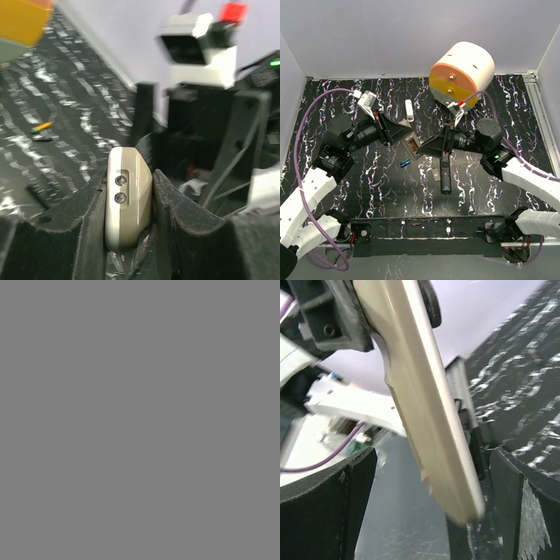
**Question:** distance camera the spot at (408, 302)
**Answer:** 95 millimeters

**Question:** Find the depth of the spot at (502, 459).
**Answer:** 118 millimeters

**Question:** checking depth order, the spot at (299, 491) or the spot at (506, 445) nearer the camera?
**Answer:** the spot at (299, 491)

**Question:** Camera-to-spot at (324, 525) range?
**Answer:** 90 millimeters

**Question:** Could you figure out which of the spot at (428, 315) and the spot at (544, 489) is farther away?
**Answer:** the spot at (428, 315)

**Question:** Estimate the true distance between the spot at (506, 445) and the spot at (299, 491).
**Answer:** 418 millimeters

